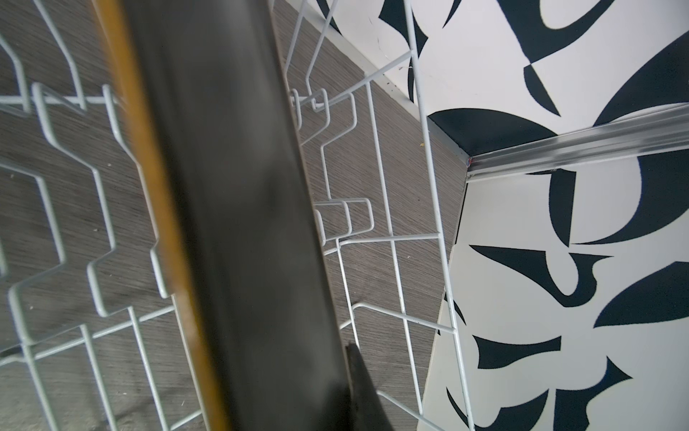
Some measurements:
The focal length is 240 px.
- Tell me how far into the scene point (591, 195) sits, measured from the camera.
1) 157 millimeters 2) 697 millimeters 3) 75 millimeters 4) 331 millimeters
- 4) 331 millimeters
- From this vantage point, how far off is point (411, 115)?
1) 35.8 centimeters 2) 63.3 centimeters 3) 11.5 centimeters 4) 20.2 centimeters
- 1) 35.8 centimeters
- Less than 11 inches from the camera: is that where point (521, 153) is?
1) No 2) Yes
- 1) No
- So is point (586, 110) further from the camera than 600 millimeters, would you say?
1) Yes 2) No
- 2) No
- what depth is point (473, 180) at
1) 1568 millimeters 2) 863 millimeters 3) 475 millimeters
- 3) 475 millimeters
